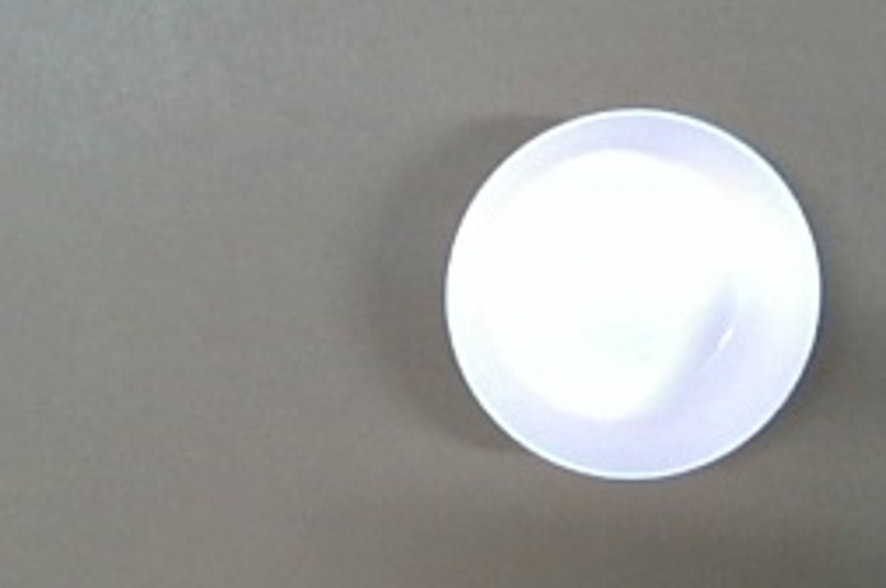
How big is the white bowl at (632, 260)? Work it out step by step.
Physical size ≈ 12.3 cm
Edge pixels: (446, 294), (817, 294)
Size in pixels = 817 - 446 = 371 px
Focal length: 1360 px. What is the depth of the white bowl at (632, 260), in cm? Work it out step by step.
Distance from the camera = focal length × physical size / size in pixels = 1360 × 12.3 / 371 = 45.1 cm
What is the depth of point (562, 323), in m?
0.470
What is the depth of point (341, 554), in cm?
49.2
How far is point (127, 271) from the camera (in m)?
0.483
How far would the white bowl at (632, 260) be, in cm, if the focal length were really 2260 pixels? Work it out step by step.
Distance from the camera = focal length × physical size / size in pixels = 2260 × 12.3 / 371 = 74.9 cm
